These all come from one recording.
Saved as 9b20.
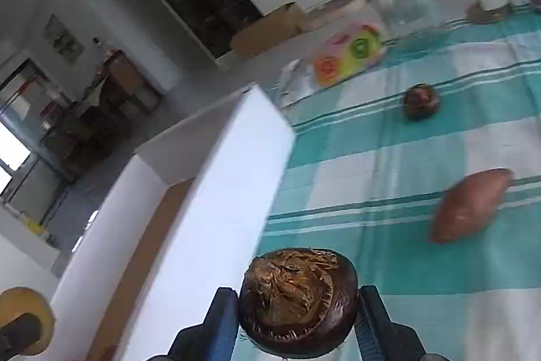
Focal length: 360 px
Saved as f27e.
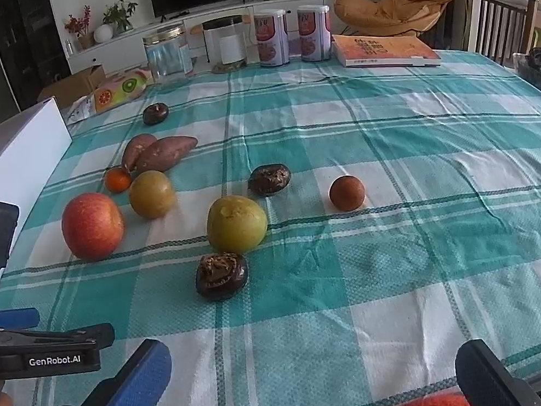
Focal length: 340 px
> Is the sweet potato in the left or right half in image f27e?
Left.
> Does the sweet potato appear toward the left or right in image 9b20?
Right.
